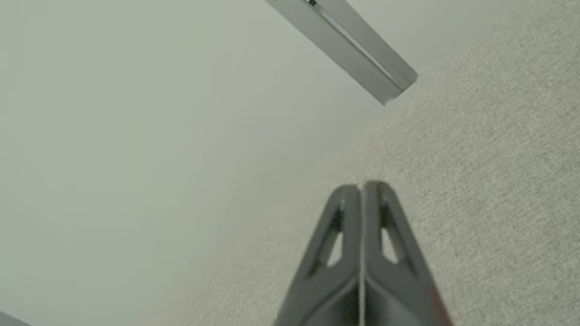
The camera is separated from pixel (119, 236) by 104.9 cm.
The range offset of pixel (553, 278) beyond pixel (346, 296) is 14.1 cm.
Measured from the camera, pixel (91, 167) is 95.0 cm away.
Looking through the camera, pixel (8, 60) is about 84.1 cm away.
